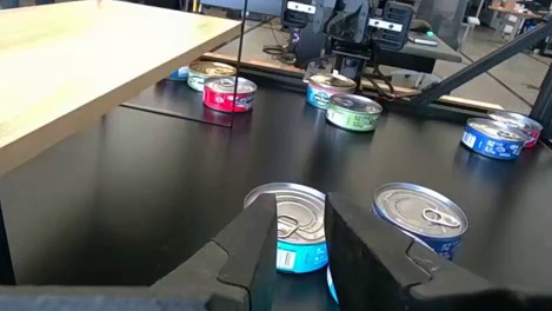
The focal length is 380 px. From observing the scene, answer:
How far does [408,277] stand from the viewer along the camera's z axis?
6.2cm

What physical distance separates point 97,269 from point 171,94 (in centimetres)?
39.2

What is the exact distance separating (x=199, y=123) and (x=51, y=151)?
196mm

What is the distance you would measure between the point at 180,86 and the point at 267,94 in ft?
0.516

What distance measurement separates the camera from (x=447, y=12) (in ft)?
8.359

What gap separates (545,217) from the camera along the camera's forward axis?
0.459 meters

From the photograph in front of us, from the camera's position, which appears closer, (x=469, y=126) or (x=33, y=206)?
(x=33, y=206)

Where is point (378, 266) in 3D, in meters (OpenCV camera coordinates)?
(0.018, 0.019, 0.067)

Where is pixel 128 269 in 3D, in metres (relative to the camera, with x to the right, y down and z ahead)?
(-0.115, 0.088, 0.296)

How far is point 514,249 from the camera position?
39.2 cm

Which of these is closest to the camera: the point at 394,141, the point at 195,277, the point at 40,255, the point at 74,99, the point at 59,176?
the point at 195,277

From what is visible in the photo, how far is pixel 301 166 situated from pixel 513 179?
0.306 meters

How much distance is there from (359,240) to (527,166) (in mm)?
624

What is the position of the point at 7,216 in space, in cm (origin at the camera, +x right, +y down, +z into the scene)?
(-23.3, 5.3, 32.4)

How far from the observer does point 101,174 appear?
0.399m

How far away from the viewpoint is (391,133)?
0.616m

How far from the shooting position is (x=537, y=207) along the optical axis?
0.477 metres

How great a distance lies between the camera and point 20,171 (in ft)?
1.260

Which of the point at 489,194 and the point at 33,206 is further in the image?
the point at 489,194

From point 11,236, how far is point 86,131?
20.4 cm

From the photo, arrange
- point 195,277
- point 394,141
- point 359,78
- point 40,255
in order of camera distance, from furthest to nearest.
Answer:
point 359,78 → point 394,141 → point 40,255 → point 195,277

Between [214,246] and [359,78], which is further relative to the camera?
[359,78]

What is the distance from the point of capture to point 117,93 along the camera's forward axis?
0.723 ft
